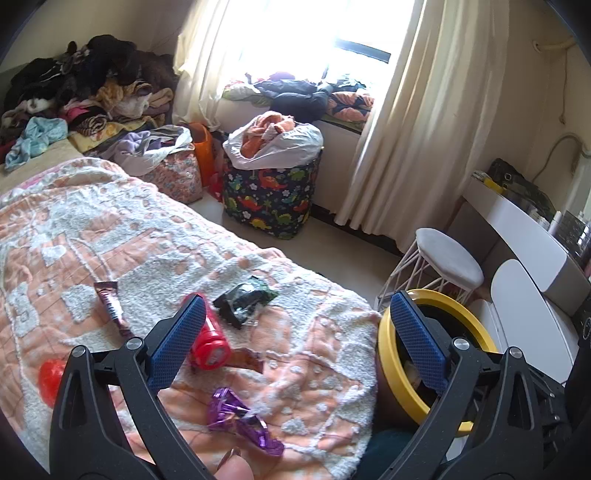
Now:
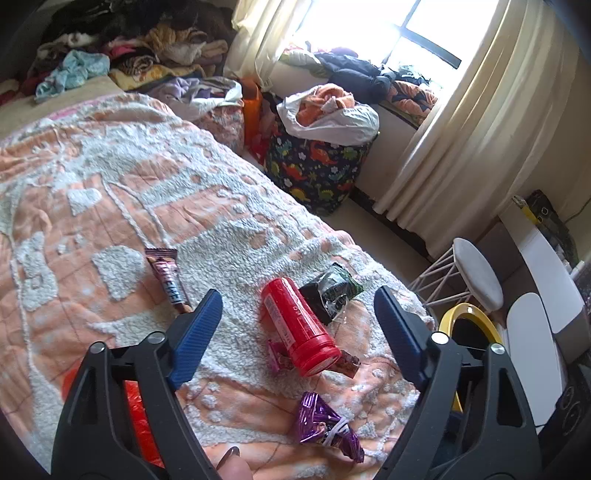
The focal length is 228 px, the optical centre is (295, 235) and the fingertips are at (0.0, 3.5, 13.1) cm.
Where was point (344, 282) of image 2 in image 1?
[254, 290]
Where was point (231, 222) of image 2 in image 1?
[158, 256]
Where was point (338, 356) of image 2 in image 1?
[226, 349]
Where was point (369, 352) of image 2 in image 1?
[290, 351]
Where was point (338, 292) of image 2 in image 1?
[249, 300]
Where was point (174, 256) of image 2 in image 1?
[115, 286]
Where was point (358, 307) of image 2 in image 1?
[276, 311]
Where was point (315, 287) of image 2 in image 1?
[224, 297]
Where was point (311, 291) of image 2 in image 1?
[222, 301]
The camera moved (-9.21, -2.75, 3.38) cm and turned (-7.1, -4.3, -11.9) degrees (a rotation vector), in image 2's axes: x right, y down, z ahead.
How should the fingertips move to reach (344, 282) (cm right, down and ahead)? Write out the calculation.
In image 1: (254, 290)
Lens distortion: small
Corrected for the turn = (254, 290) rotated by (7.1, 4.3, 11.9) degrees = (265, 253)
Shift in x = 265 - 344 = -79 px
Pixels from centre = 265 - 295 = -30 px
Depth = (focal length * move right - pixels from centre * move ahead) / shift = (228 * (-9.21) - (-30) * 3.38) / (-79) = (-2099.88 - (-101.4)) / (-79) = -1998.48 / (-79) = 25.3 cm
Right of the camera ~ 5.7 cm
Down from the camera ~ 5.4 cm
From the fingertips = (right, down, depth) - fingertips = (5.7, 5.4, 25.3) - (0.0, 3.5, 13.1) = (5.7, 1.9, 12.2) cm
Between the fingers? no
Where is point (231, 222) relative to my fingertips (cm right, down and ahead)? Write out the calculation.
In image 1: (158, 256)
Lens distortion: too large to triangulate
Estimated depth ~ 24.6 cm
Right of the camera ~ -7.1 cm
Down from the camera ~ -1.4 cm
From the fingertips = (right, down, depth) - fingertips = (-7.1, -1.4, 24.6) - (0.0, 3.5, 13.1) = (-7.1, -4.9, 11.5) cm
Between the fingers? no
